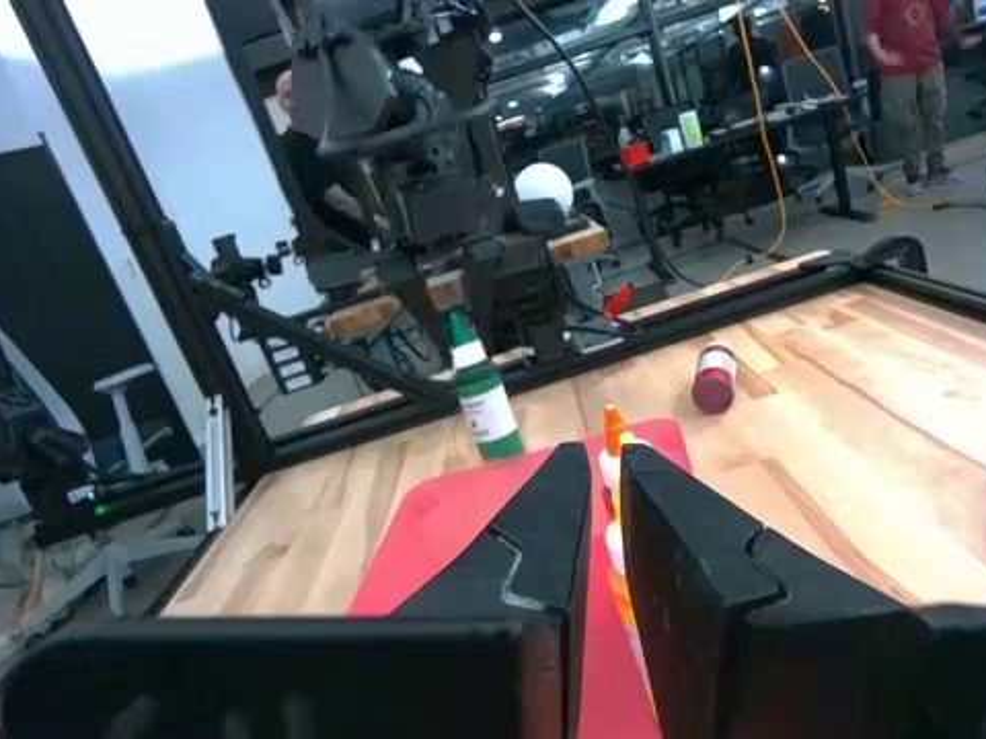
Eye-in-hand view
How much left-right adjustment before the fingers are lined up with the green-capped bottle at <483, 399>, in centimetres?
Answer:
left by 6.0 centimeters
how far do I still have to push forward to be even with the green-capped bottle at <483, 399>
(Unit: centimetres)
Answer:
~35.9 centimeters
